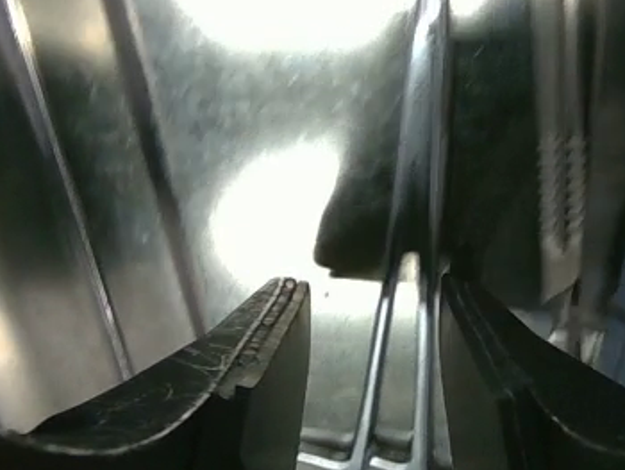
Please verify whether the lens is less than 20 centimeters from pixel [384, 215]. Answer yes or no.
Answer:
yes
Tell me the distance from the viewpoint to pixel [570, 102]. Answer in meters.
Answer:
0.132 meters
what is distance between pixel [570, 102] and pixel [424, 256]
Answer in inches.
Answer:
1.8 inches
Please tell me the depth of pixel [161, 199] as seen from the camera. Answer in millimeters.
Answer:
173 millimeters
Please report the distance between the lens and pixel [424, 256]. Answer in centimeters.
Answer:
15.6 centimeters
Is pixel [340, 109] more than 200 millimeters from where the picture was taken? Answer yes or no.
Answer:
no
